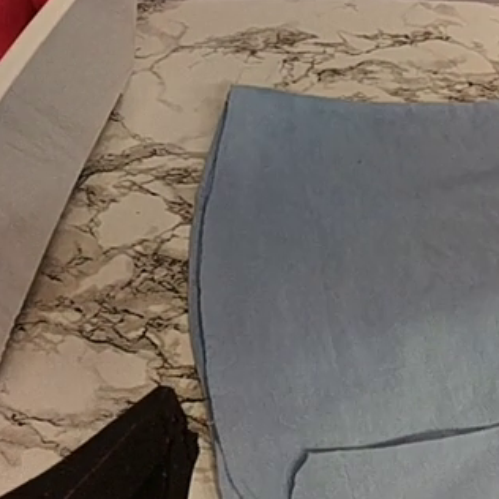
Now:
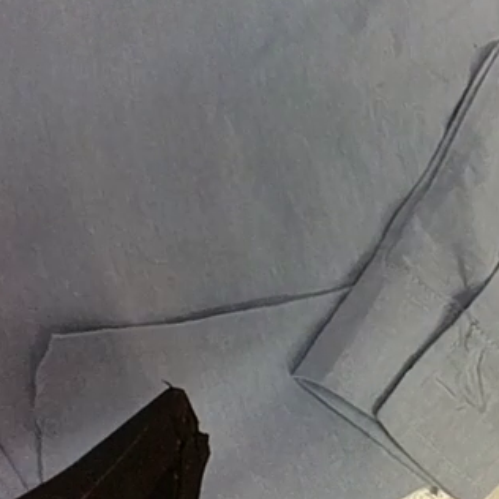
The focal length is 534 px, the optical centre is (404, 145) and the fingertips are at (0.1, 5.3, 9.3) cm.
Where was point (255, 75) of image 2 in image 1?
[422, 304]
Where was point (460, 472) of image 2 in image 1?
out of view
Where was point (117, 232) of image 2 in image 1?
[345, 397]
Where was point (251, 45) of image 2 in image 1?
[419, 285]
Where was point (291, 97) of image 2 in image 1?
[445, 316]
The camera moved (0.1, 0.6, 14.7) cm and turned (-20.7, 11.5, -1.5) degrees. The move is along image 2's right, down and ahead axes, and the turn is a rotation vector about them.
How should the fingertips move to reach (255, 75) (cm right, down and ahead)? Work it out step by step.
Match in image 1: (422, 304)
Lens distortion: too large to triangulate
Estimated depth ≈ 21.0 cm
Right of the camera ≈ -6.1 cm
Down from the camera ≈ -2.8 cm
Offset = (right, down, depth) − fingertips = (-6.1, -2.8, 21.0) − (0.1, 5.3, 9.3) = (-6.2, -8.1, 11.7) cm
Between the fingers? no
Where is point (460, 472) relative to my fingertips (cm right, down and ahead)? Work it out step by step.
Match in image 1: out of view, so can't triangulate
Estimated depth ≈ 18.6 cm
Right of the camera ≈ 2.2 cm
Down from the camera ≈ 13.2 cm
Offset = (right, down, depth) − fingertips = (2.2, 13.2, 18.6) − (0.1, 5.3, 9.3) = (2.1, 7.9, 9.3) cm
Between the fingers? no
